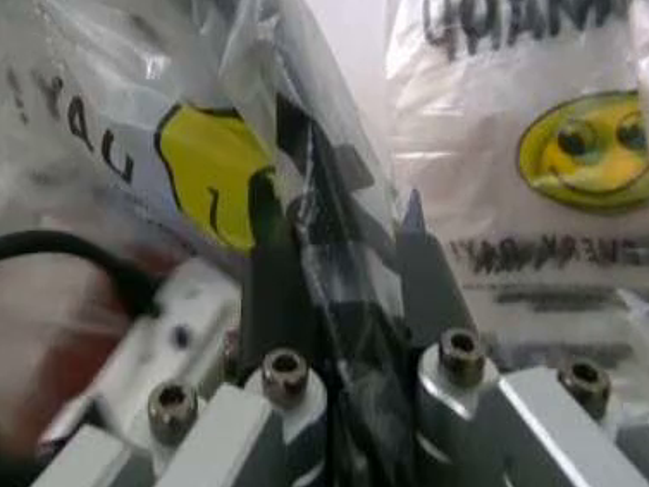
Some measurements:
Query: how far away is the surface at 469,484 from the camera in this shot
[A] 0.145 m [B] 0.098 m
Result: B
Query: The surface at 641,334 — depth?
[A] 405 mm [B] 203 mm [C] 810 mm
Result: A
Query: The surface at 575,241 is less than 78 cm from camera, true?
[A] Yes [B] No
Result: A
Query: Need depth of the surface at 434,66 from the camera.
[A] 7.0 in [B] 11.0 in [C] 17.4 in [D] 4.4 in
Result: C
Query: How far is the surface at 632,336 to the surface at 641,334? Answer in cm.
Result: 0.6 cm
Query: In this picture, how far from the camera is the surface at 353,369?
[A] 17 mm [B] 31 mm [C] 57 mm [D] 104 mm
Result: D
